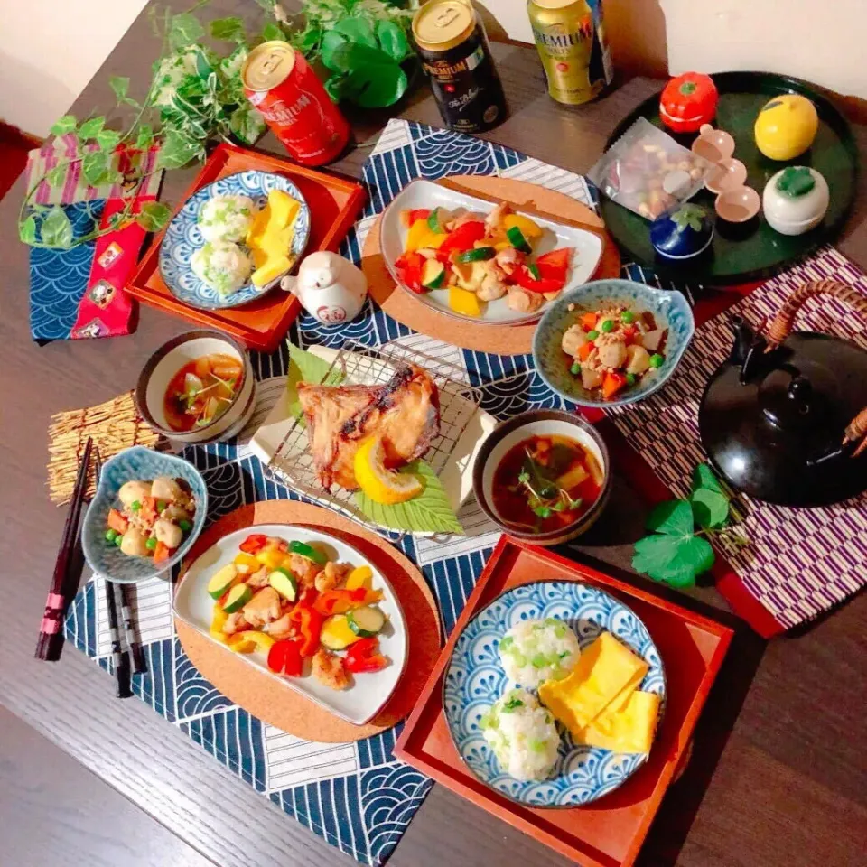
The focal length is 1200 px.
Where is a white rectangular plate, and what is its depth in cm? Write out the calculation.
Location: (309, 686)
Edge pixels: (200, 556), (397, 679)
Size in the image = √((397 − 200)² + (679 − 556)²) = 232 px
Actual size ≈ 20.0 cm
Depth = focal length × actual size / size in the image = 1200 × 20.0 / 232 = 103.4 cm
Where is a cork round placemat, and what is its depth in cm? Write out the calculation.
Location: (281, 694)
Edge pixels: (176, 619), (438, 644)
Size in the image = √((438 − 176)² + (644 − 619)²) = 263 px
Actual size ≈ 23.1 cm
Depth = focal length × actual size / size in the image = 1200 × 23.1 / 263 = 105.4 cm
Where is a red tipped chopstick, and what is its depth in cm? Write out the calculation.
Location: (64, 570)
Edge pixels: (46, 658), (89, 438)
Size in the image = √((89 − 46)² + (658 − 438)²) = 224 px
Actual size ≈ 21.3 cm
Depth = focal length × actual size / size in the image = 1200 × 21.3 / 224 = 114.1 cm
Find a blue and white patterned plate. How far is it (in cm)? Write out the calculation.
Location: (491, 682)
Edge pixels: (529, 805), (553, 581)
Size in the image = √((553 − 529)² + (805 − 581)²) = 225 px
Actual size ≈ 18.2 cm
Depth = focal length × actual size / size in the image = 1200 × 18.2 / 225 = 97.1 cm
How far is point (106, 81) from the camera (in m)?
1.44
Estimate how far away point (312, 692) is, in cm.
101.9
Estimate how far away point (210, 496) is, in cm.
114.1
